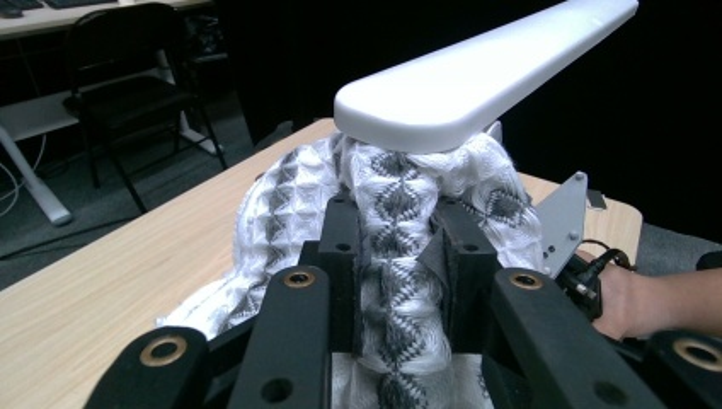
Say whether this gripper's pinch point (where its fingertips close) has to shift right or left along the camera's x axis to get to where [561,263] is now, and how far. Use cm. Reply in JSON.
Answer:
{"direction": "right", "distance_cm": 13.1}

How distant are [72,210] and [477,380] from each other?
1.869m

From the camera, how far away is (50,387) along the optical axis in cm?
33.4

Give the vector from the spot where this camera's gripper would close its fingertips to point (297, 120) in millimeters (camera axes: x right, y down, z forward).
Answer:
(-262, -345, 1386)

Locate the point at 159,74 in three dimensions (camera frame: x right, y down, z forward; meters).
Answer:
(-0.951, -0.616, 1.744)

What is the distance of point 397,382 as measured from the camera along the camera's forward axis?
81 mm

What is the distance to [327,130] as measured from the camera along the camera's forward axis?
75.3cm

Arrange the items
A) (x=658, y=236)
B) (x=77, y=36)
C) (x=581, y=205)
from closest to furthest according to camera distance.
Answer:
(x=581, y=205), (x=77, y=36), (x=658, y=236)

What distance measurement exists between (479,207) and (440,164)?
0.018m

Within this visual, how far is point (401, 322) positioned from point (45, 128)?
2068 millimetres

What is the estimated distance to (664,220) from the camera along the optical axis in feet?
3.560

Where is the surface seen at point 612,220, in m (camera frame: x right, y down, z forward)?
(0.357, 0.024, 0.515)

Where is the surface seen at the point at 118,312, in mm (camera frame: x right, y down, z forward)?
(-263, 119, 399)

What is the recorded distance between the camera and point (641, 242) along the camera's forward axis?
123.4 cm

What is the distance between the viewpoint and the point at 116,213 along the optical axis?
148.4 centimetres

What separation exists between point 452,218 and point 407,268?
0.64 inches

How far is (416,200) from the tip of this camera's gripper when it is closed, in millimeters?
22

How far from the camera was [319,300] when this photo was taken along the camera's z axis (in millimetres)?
65

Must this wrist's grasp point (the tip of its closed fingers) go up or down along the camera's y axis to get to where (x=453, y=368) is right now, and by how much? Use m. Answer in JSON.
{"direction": "down", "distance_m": 0.032}

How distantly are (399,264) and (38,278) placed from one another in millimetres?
534

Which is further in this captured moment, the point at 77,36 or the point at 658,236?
the point at 658,236

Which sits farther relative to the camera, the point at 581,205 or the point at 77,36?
the point at 77,36

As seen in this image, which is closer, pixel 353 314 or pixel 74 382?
pixel 353 314

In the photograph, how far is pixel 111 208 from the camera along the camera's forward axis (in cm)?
151.1

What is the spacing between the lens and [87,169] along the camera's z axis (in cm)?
175.7

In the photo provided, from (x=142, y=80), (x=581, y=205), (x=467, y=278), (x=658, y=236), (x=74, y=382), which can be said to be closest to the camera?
(x=467, y=278)

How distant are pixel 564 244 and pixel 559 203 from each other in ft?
0.111
